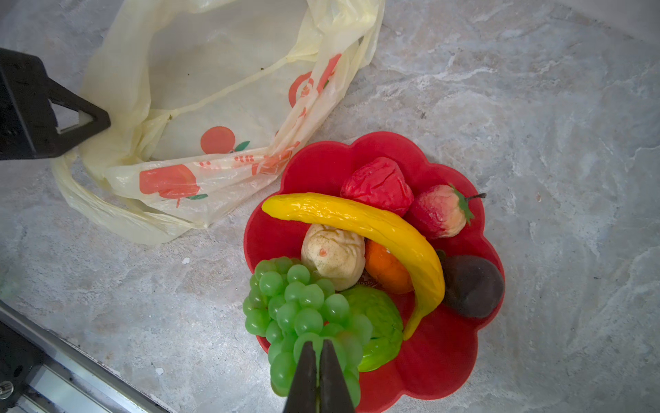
Operator: What distance is there between the point at (88, 257) and the banana at (375, 225)? (in cm) A rough figure will do. Leave out the unit.
Robot: 33
Operator: Measure how far the orange at (386, 267) and the red flower-shaped dish at (438, 358) are from each other. (in cm) A rough figure will do. Leave out the unit.
Robot: 10
Operator: Identify whichever of the red flower-shaped dish at (438, 358) and the banana at (375, 225) lies farther from the camera.
Robot: red flower-shaped dish
